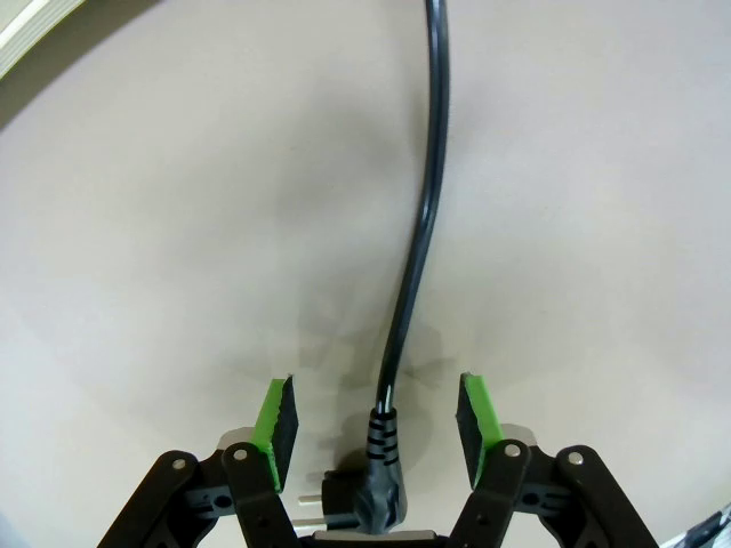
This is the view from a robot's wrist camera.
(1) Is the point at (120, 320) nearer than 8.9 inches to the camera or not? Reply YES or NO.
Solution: YES
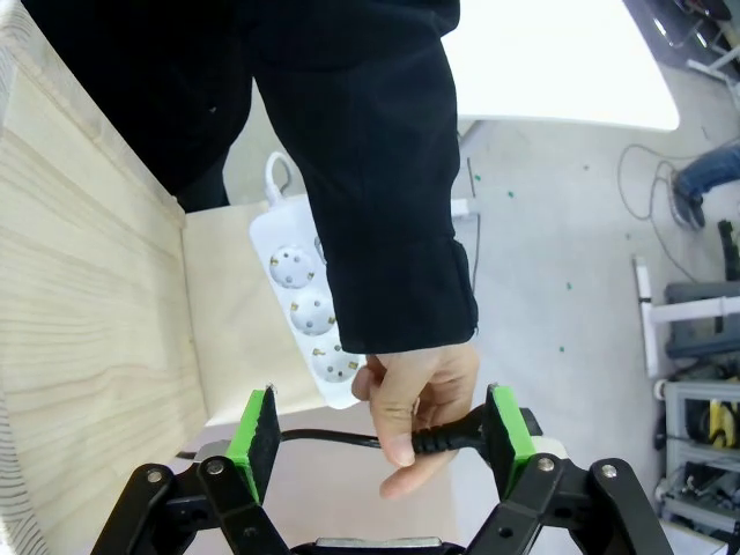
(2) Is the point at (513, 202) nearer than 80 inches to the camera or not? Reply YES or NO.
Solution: YES
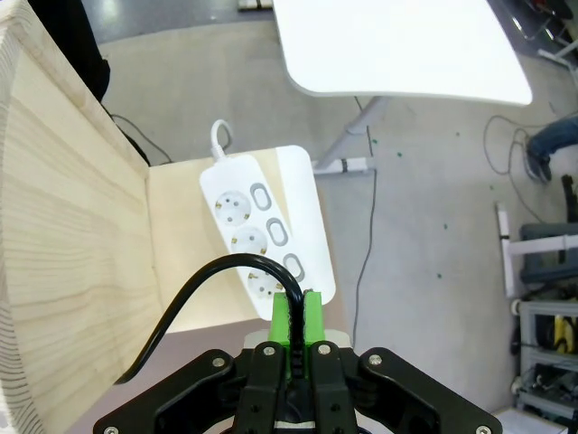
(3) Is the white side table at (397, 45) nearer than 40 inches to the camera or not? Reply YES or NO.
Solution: YES
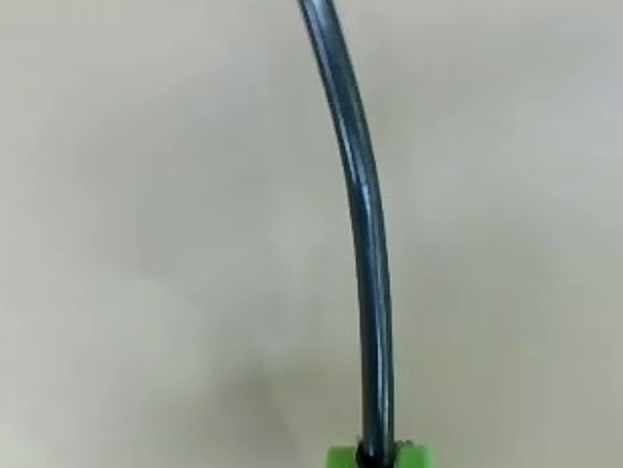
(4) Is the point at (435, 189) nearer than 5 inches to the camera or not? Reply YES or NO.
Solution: NO
